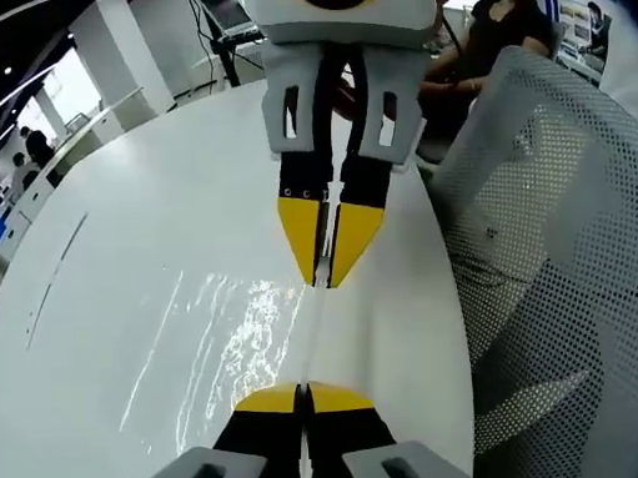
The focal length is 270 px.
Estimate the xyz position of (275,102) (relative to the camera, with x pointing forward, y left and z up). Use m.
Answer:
(0.116, 0.020, 0.067)

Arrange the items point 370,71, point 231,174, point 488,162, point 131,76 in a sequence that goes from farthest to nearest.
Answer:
point 131,76
point 231,174
point 488,162
point 370,71

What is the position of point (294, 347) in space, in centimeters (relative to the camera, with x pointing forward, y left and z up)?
(16.9, 1.6, -7.4)

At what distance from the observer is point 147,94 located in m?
3.129

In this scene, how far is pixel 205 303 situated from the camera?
0.664 feet

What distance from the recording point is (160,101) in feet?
11.180

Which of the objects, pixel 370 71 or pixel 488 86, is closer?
pixel 370 71

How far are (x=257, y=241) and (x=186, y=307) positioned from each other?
0.088 metres

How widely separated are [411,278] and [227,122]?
43.2cm

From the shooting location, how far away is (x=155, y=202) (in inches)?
12.69

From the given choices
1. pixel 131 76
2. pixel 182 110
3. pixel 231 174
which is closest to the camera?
pixel 231 174

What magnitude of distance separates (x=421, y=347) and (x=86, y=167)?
103.4 centimetres

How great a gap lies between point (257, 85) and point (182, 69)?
4604mm

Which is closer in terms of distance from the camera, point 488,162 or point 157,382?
point 157,382

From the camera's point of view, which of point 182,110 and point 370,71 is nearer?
point 370,71

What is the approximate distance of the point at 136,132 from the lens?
637 millimetres

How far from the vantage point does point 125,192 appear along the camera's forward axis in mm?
376

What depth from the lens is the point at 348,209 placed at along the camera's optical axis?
4.77 inches

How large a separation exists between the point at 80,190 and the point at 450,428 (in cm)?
86.5

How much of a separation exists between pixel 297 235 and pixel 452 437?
6.05 inches

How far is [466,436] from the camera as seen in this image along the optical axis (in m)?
0.109

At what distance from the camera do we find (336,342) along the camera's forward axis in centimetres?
16.7

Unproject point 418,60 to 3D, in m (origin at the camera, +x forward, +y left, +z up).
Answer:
(0.098, -0.049, 0.085)
